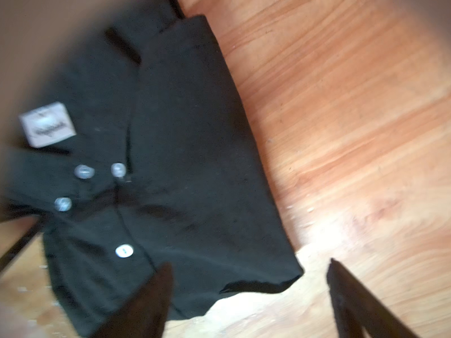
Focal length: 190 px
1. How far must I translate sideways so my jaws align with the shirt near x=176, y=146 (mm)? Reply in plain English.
67 mm to the left to line up with the shirt near x=176, y=146.
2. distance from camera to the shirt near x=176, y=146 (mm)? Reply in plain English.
It's 166 mm away.
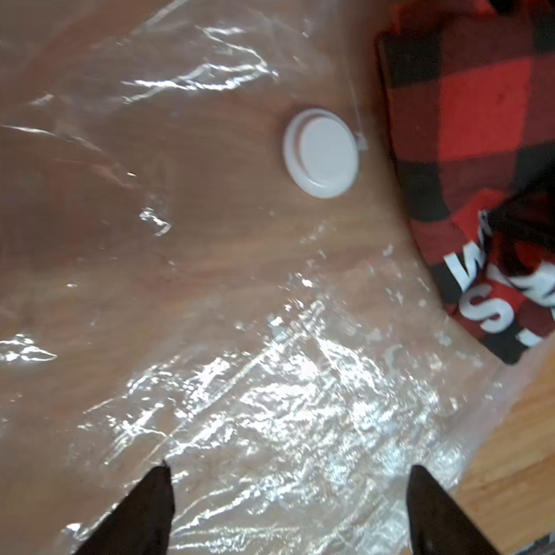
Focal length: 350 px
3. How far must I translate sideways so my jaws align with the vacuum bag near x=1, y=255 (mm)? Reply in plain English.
151 mm to the left to line up with the vacuum bag near x=1, y=255.
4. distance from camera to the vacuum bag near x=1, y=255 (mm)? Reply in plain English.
It's 184 mm away.
